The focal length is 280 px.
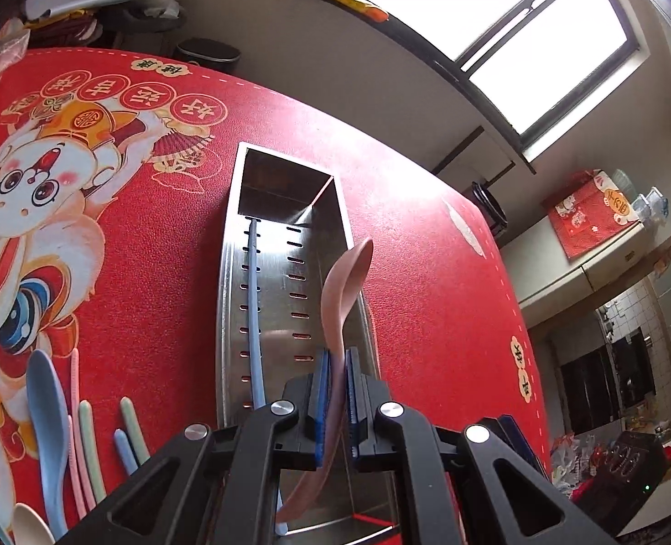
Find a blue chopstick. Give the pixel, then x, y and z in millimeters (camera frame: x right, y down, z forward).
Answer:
[254, 317], at (-54, 30, 181)

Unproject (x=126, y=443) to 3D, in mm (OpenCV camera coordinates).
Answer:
(-107, 86, 93)

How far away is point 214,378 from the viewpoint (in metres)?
0.15

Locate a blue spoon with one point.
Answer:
(49,399)

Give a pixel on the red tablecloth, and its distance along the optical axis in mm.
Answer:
(429, 276), 326 mm

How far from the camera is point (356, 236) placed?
28.6 cm

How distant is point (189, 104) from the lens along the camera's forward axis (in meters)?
0.26

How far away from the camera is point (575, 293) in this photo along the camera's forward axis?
1.31m

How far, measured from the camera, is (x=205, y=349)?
15.3 centimetres

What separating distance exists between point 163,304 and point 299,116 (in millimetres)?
329

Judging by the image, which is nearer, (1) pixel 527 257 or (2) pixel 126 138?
(2) pixel 126 138

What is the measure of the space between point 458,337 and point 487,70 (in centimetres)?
139.7

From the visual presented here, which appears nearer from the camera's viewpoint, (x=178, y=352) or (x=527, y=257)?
(x=178, y=352)

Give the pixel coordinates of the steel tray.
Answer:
(229, 298)

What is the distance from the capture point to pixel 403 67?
894mm

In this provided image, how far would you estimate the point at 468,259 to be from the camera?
1.376 feet

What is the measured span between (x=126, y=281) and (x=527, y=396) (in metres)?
0.51

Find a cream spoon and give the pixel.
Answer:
(30, 533)

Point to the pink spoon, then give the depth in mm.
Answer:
[345, 294], 129 mm

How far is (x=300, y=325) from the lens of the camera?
0.650 feet

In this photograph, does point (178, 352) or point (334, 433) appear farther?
point (178, 352)

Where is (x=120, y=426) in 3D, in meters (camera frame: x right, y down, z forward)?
(-0.115, 0.081, 0.100)

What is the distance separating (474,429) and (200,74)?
1.570 feet
